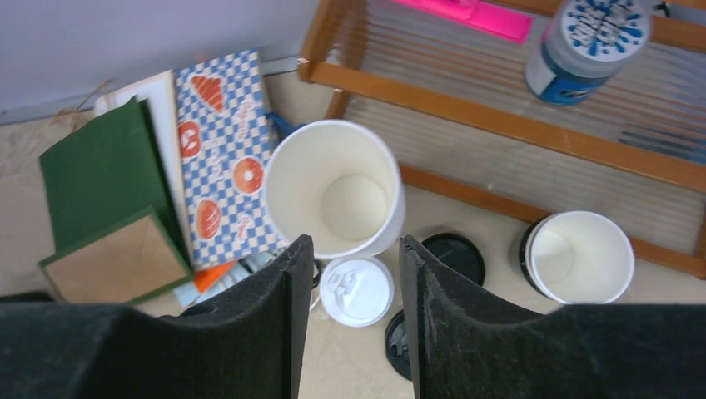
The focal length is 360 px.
[request] Does point (81, 338) lie farther from the camera than point (463, 154)?
[reply] No.
[request] What's farther from the viewpoint: point (432, 225) or point (454, 274)?
[reply] Point (432, 225), by depth.
[request] In this picture, how far from the camera is point (475, 193) (centimetres)?
[reply] Its depth is about 44.8 cm.
[request] Estimate how far from the lens point (74, 282) is. Measure in centimetres.
[reply] It's roughly 48.3 cm from the lens.
[request] Point (321, 358) is how far from the camera (centimetres)?
[reply] I'd estimate 46.7 cm.
